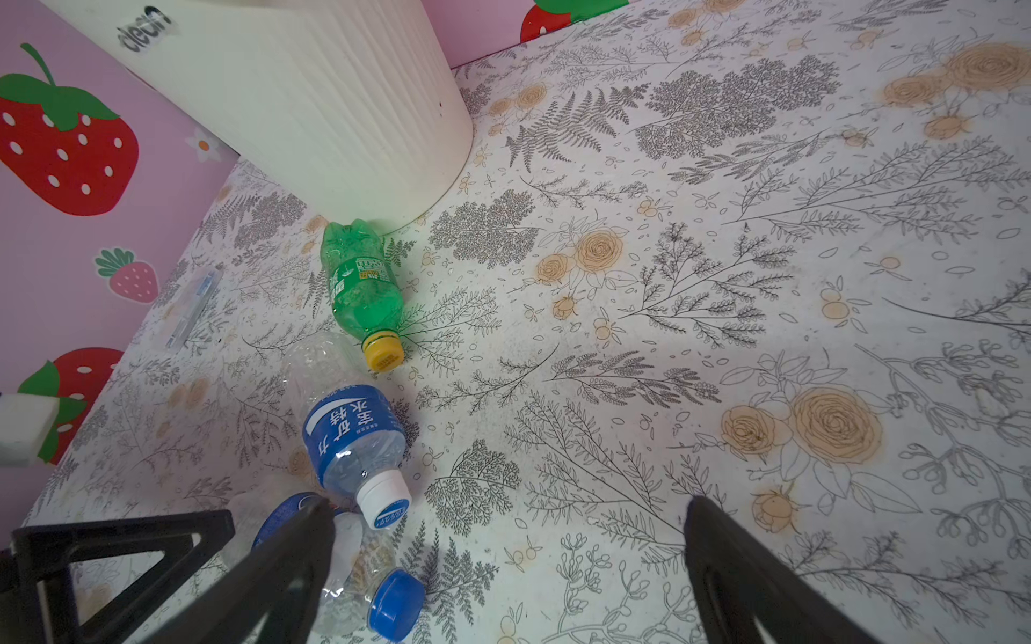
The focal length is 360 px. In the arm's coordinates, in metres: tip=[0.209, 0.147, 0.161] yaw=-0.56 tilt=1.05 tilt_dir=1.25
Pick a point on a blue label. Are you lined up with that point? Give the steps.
Blue label: at (352, 412)
Where the gripper would land, going straight down: (603, 533)
Gap right in the picture ≈ -0.156 m
Gap up in the picture ≈ 0.072 m
Picture right, in the arm's axes = (cos(yaw), sin(yaw)) = (cos(-0.56), sin(-0.56)) = (0.847, -0.531)
Picture up, in the arm's axes = (-sin(yaw), cos(yaw)) = (0.531, 0.847)
Move = gap right · picture right + gap up · picture up = -0.156 · (0.847, -0.531) + 0.072 · (0.531, 0.847) = (-0.094, 0.144) m
New position = tip + move = (0.209, 0.147) + (-0.094, 0.144) = (0.115, 0.291) m
Distance to move = √((-0.094)² + 0.144²) = 0.172 m
Lined up (within 0.02 m)? 0.172 ≥ 0.02, so no
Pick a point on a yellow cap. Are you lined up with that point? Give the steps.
Yellow cap: at (384, 354)
Where the gripper would land, going straight down: (603, 533)
Gap right in the picture ≈ -0.155 m
Gap up in the picture ≈ 0.123 m
Picture right, in the arm's axes = (cos(yaw), sin(yaw)) = (cos(-0.56), sin(-0.56)) = (0.847, -0.531)
Picture up, in the arm's axes = (-sin(yaw), cos(yaw)) = (0.531, 0.847)
Move = gap right · picture right + gap up · picture up = -0.155 · (0.847, -0.531) + 0.123 · (0.531, 0.847) = (-0.066, 0.186) m
New position = tip + move = (0.209, 0.147) + (-0.066, 0.186) = (0.143, 0.333) m
Distance to move = √((-0.066)² + 0.186²) = 0.197 m
Lined up (within 0.02 m)? 0.197 ≥ 0.02, so no
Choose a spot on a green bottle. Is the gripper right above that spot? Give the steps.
Green bottle: at (367, 300)
Where the gripper would land, going straight down: (603, 533)
Gap right in the picture ≈ -0.170 m
Gap up in the picture ≈ 0.165 m
Picture right, in the arm's axes = (cos(yaw), sin(yaw)) = (cos(-0.56), sin(-0.56)) = (0.847, -0.531)
Picture up, in the arm's axes = (-sin(yaw), cos(yaw)) = (0.531, 0.847)
Move = gap right · picture right + gap up · picture up = -0.170 · (0.847, -0.531) + 0.165 · (0.531, 0.847) = (-0.056, 0.230) m
New position = tip + move = (0.209, 0.147) + (-0.056, 0.230) = (0.153, 0.377) m
Distance to move = √((-0.056)² + 0.230²) = 0.237 m
Lined up (within 0.02 m)? 0.237 ≥ 0.02, so no
